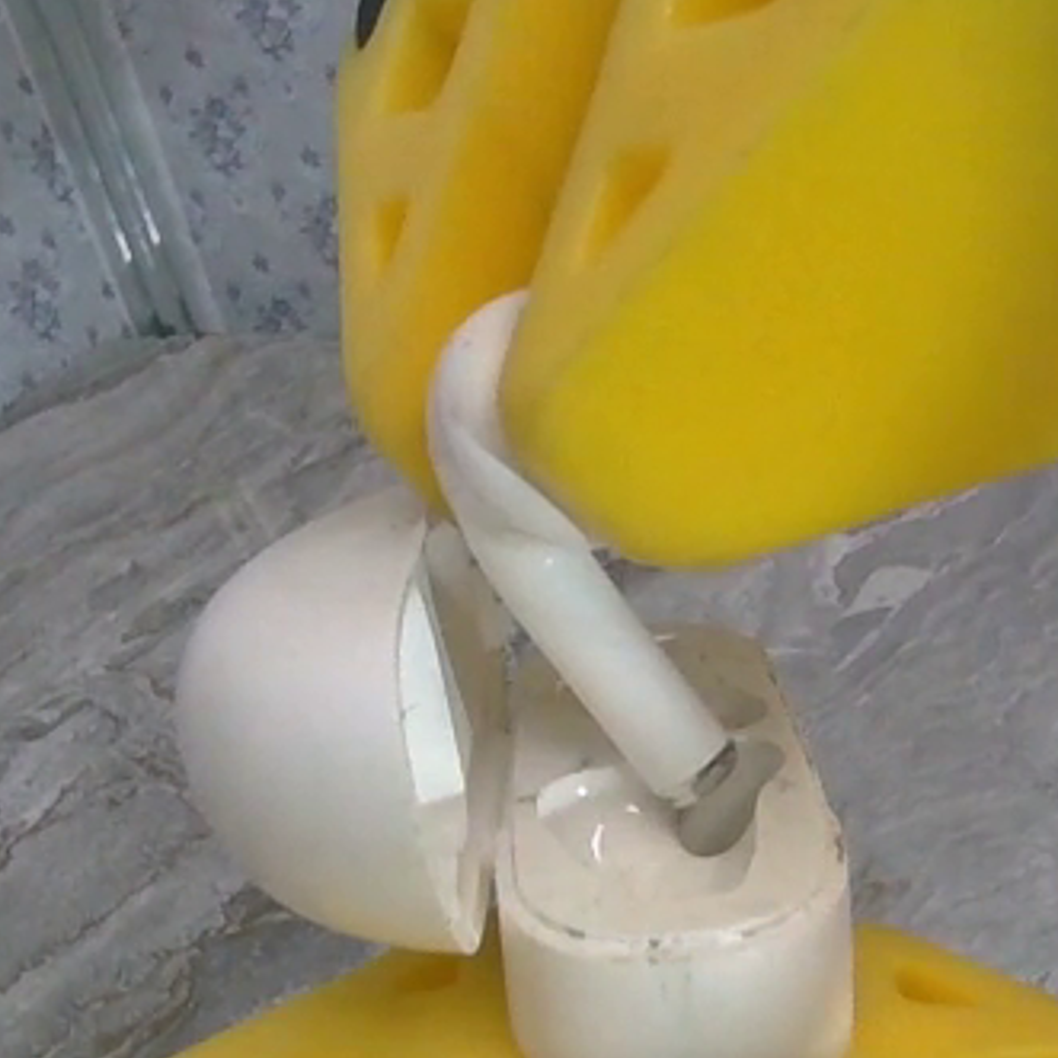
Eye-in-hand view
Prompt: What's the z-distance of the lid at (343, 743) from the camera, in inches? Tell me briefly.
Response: The depth of the lid at (343, 743) is 2.5 in.

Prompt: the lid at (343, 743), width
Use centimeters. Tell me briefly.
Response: The lid at (343, 743) has a width of 1.9 cm.

